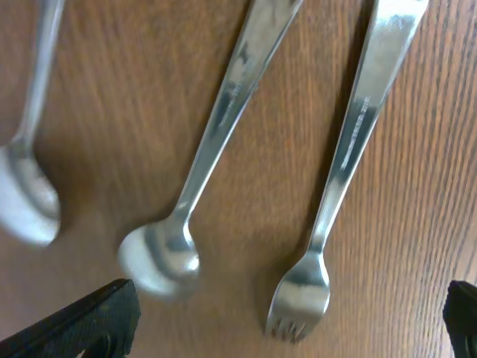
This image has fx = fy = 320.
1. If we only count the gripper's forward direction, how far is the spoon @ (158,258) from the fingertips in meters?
0.059 m
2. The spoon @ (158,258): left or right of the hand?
left
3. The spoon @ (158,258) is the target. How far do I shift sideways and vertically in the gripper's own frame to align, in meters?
left by 0.065 m, down by 0.033 m
